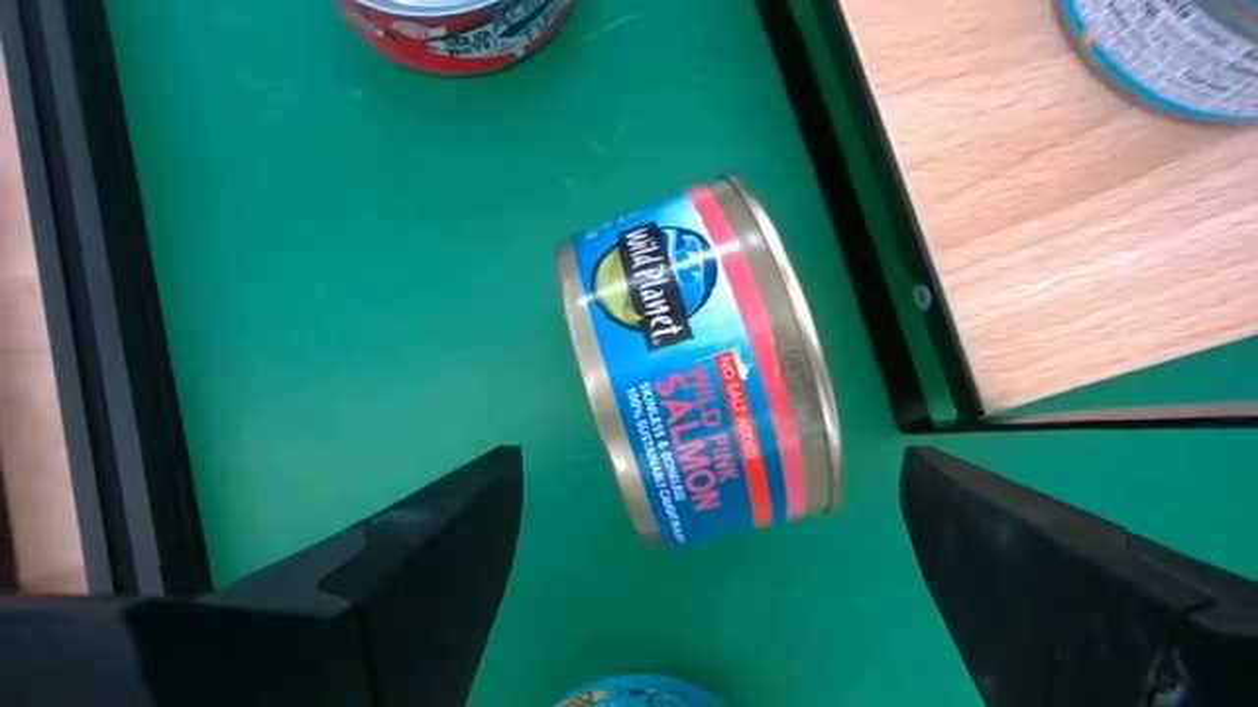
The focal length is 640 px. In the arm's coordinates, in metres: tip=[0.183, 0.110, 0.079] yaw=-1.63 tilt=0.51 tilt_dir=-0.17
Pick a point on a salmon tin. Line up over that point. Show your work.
Salmon tin: at (702, 358)
Going straight down, the gripper lands at: (683, 469)
Error right in the picture ≈ 0.004 m
Error up in the picture ≈ 0.020 m
Picture right, in the arm's axes = (cos(yaw), sin(yaw)) = (cos(-1.63), sin(-1.63)) = (-0.059, -0.998)
Picture up, in the arm's axes = (-sin(yaw), cos(yaw)) = (0.998, -0.059)
Move = error right × picture right + error up × picture up = 0.004 × (-0.059, -0.998) + 0.020 × (0.998, -0.059) = (0.020, -0.005) m
New position = tip + move = (0.183, 0.110) + (0.020, -0.005) = (0.203, 0.105) m
Distance to move = √(0.020² + (-0.005)²) = 0.021 m
Lined up before moving (within 0.02 m)? 0.021 ≥ 0.02, so no
